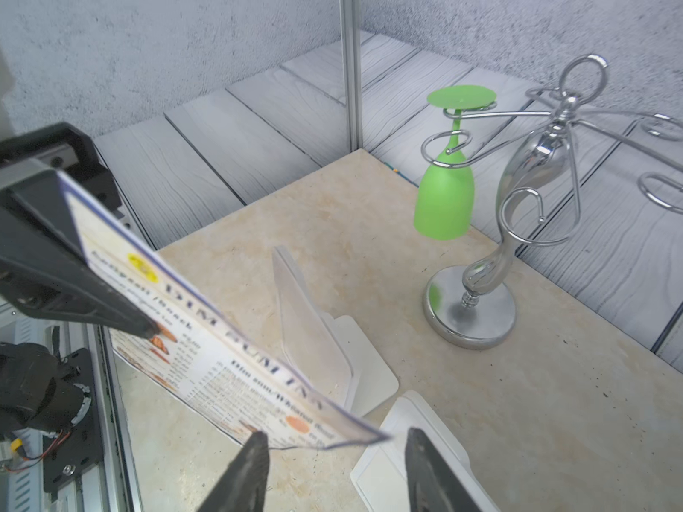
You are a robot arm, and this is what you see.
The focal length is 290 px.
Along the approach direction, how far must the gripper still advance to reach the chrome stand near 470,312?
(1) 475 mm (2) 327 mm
(2)
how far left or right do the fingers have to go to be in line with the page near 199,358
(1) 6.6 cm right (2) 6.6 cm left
(2)
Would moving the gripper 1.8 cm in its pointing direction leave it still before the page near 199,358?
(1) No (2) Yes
(2)
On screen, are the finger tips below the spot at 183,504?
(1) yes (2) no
(2)
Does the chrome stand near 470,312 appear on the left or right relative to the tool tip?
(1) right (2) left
(1)
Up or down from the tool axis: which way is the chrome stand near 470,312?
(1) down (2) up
(1)
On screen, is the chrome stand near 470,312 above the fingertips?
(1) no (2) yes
(2)
